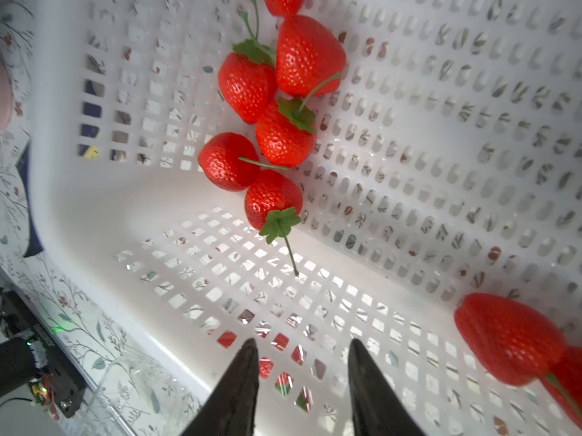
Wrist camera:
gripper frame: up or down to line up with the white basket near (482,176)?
up
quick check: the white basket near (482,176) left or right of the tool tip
right
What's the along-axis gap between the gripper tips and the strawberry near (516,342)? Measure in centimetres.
~1.9 centimetres
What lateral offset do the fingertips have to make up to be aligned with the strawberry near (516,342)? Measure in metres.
right: 0.103 metres
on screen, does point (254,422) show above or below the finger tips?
below
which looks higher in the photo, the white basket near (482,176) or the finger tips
the white basket near (482,176)
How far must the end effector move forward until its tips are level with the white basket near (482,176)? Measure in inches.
~2.9 inches
